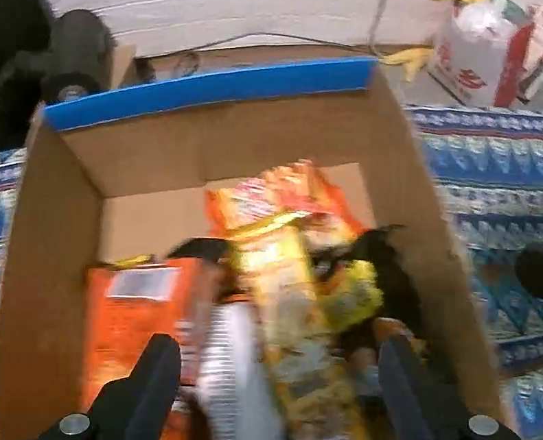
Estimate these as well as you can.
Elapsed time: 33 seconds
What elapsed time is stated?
The stated elapsed time is 33 seconds.
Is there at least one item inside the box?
Yes, there are several items inside it.
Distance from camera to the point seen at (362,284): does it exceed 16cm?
Yes
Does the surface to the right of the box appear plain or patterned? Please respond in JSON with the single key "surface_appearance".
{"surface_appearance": "patterned"}
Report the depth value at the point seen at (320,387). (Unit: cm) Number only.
21
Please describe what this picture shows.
The picture shows an open cardboard box holding several colourful packages, with dark gripper fingers in the foreground and a blue patterned surface to the right.
